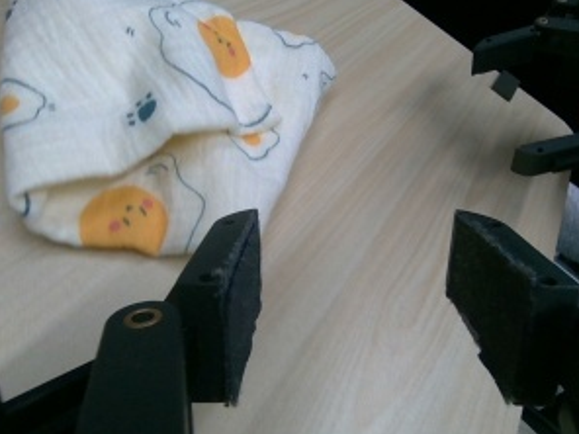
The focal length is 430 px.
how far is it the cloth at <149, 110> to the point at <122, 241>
approximately 5.6 centimeters
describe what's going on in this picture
a folded white cloth with a cartoon egg print is lying on a light wood-grain surface. the black jaws of a gripper are open in the foreground, with nothing between them. more black mechanical parts poke in at the upper right.
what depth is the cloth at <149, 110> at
approximately 18.4 centimeters
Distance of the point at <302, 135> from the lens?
approximately 23.0 centimeters
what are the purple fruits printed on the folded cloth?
they're not purple fruits, they look like fried eggs with orange yolks
